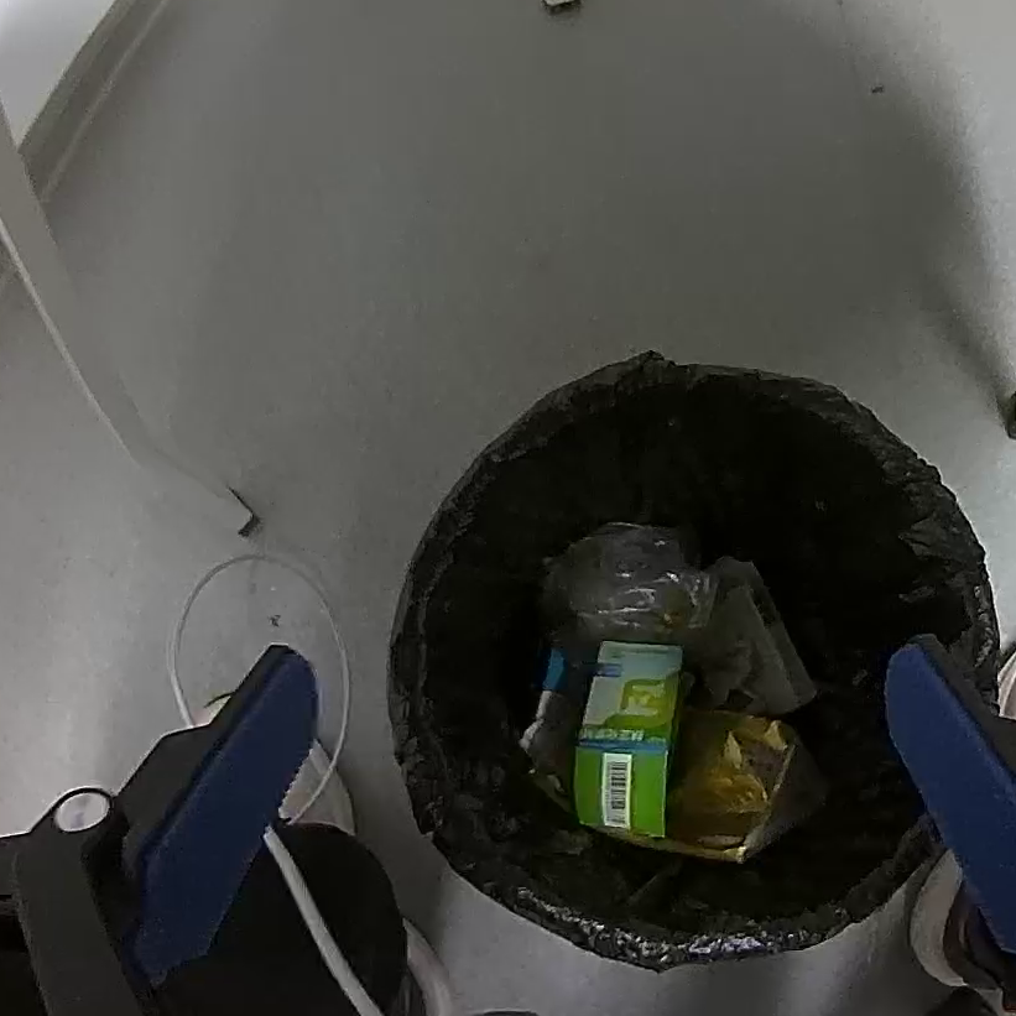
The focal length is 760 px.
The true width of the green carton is 50 millimeters.
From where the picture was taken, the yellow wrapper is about 357 millimeters away.
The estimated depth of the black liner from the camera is 342 millimeters.
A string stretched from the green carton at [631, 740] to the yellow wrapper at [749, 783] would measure 65 millimeters.
